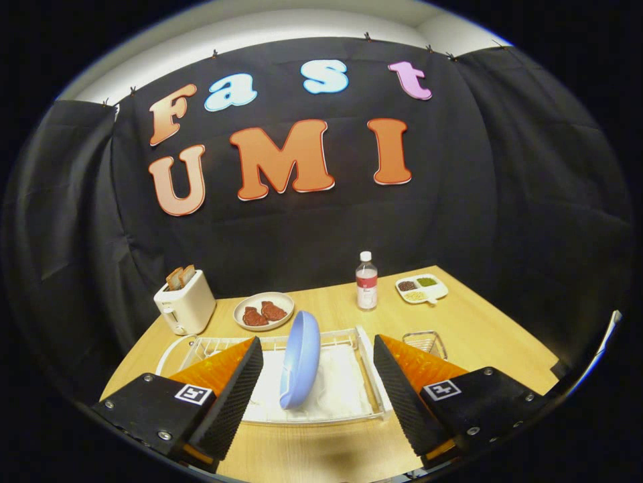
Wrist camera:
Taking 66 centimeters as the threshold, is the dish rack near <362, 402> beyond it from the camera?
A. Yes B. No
B. No
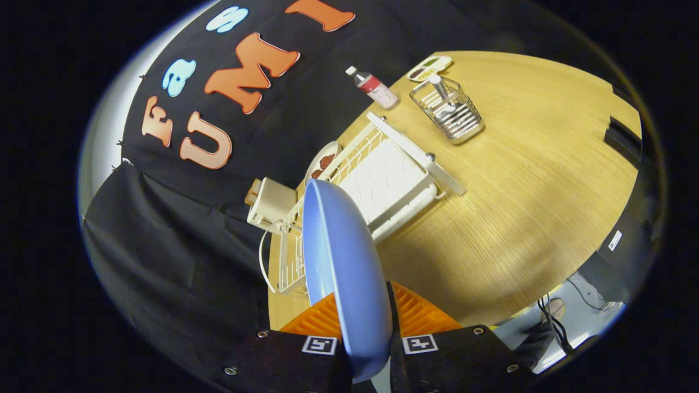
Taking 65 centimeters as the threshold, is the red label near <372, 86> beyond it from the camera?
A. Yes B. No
B. No
